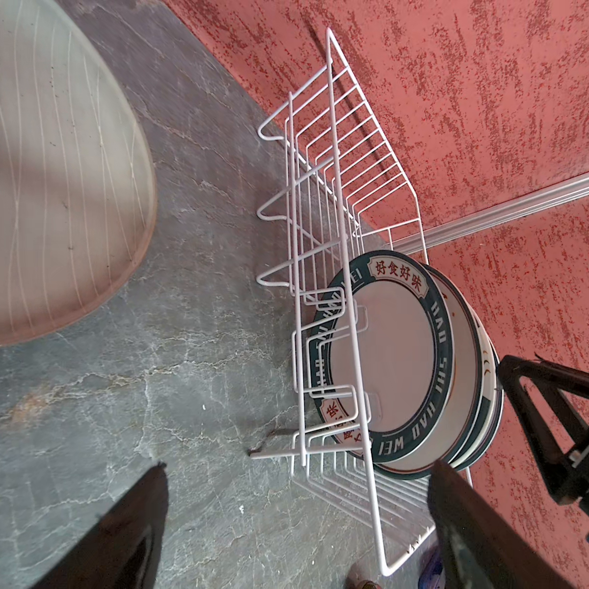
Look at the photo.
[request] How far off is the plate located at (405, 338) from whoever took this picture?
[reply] 11.5 inches
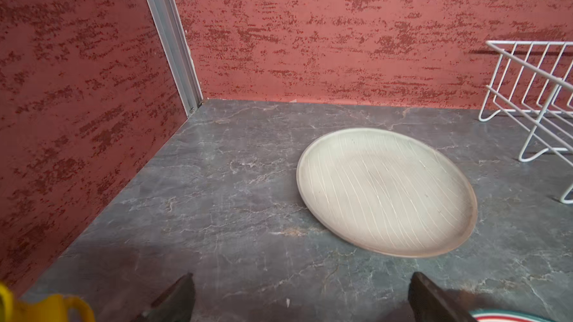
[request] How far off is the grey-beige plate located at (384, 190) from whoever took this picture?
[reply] 10.5 inches
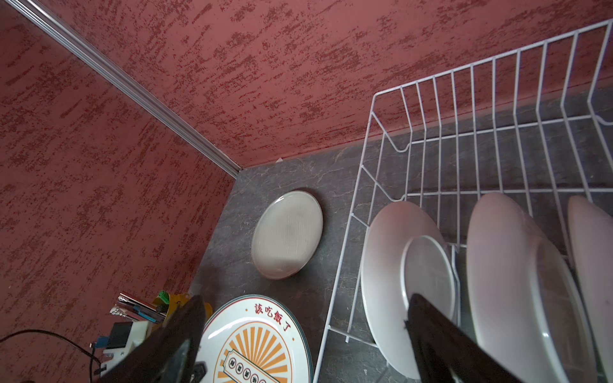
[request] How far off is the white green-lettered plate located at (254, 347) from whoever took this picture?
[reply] 13.5 inches
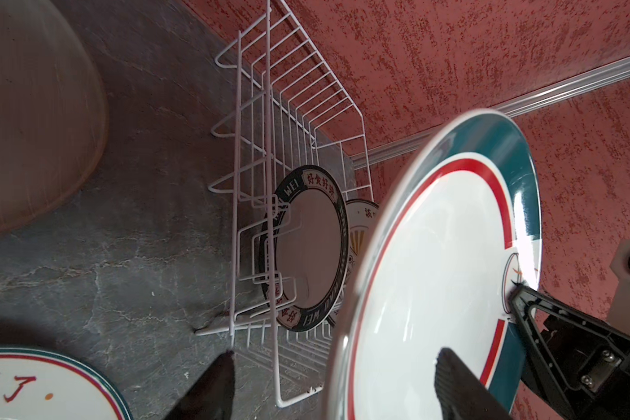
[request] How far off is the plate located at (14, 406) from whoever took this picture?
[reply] 7.0 inches
